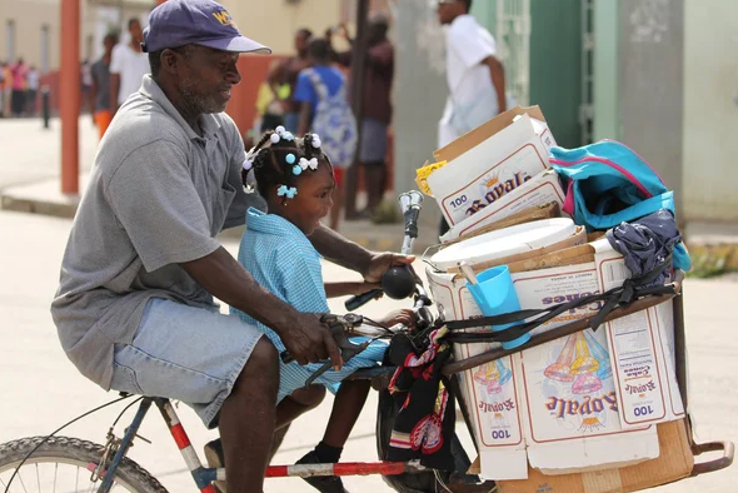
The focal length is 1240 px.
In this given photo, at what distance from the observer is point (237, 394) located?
302 centimetres

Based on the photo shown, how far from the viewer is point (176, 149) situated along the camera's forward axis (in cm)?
302

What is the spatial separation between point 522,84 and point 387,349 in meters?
7.78

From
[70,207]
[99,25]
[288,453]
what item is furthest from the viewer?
[99,25]

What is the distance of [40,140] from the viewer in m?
22.6

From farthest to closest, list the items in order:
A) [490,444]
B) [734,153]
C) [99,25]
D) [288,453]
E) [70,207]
[99,25] > [70,207] > [734,153] > [288,453] > [490,444]

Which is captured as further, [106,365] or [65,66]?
[65,66]

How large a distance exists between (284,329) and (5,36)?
41.4m

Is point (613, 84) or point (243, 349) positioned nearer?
point (243, 349)

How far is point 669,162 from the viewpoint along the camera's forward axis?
10.0m

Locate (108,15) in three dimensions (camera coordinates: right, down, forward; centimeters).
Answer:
(-930, -823, 4406)

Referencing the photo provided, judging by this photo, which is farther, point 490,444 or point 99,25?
point 99,25

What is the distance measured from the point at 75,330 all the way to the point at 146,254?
1.08ft

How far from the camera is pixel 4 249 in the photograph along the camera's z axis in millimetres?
10031

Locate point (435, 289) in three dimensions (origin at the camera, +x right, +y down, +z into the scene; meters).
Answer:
(0.17, 0.11, 3.05)

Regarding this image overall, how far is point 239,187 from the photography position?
3.52m

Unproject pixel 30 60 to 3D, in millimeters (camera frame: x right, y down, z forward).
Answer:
(-11879, -6521, 43375)

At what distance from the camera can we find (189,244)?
9.70 feet

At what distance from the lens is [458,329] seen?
9.82 ft

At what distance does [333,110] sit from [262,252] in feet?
23.0

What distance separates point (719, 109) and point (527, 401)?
7.48 metres

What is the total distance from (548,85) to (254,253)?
8.11 metres

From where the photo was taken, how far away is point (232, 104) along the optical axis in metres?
14.4
